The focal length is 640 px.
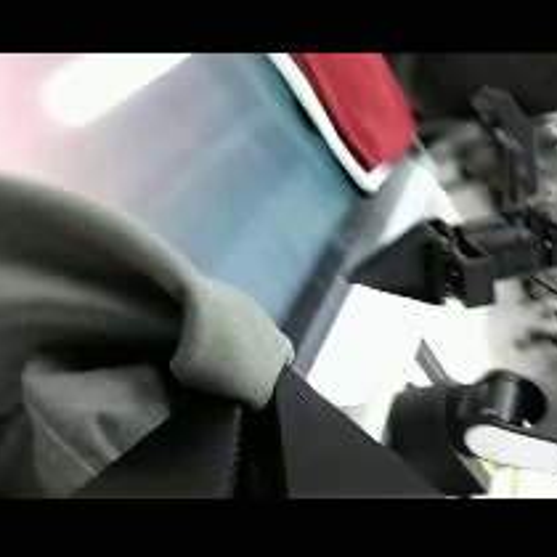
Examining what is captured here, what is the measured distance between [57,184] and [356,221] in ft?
1.543

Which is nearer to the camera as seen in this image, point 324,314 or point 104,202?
point 104,202

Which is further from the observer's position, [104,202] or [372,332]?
[372,332]

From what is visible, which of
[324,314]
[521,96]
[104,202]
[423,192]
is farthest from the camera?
[521,96]

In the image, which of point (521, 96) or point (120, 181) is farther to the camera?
point (521, 96)

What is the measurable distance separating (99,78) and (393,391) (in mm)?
479

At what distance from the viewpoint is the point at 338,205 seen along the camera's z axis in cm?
86.9

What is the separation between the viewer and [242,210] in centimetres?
71.0

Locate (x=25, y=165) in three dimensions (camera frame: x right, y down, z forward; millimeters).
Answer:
(-205, -92, 511)

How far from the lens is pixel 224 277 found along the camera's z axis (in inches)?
25.71

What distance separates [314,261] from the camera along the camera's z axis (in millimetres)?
787

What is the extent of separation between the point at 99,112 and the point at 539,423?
546mm

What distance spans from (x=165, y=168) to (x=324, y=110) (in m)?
0.292

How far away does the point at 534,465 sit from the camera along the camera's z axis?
669 millimetres

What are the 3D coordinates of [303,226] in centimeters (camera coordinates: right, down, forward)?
(3.1, -6.4, 79.4)

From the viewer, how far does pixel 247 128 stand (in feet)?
2.489

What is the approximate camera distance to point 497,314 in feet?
10.109

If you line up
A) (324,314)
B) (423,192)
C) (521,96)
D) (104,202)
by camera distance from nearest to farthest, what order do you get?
(104,202)
(324,314)
(423,192)
(521,96)

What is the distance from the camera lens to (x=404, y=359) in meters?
0.820

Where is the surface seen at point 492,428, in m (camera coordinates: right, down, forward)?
(0.219, 0.154, 0.659)

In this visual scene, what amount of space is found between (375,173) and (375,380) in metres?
0.290

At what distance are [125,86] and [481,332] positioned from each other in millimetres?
747

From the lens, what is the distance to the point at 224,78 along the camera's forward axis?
29.53 inches
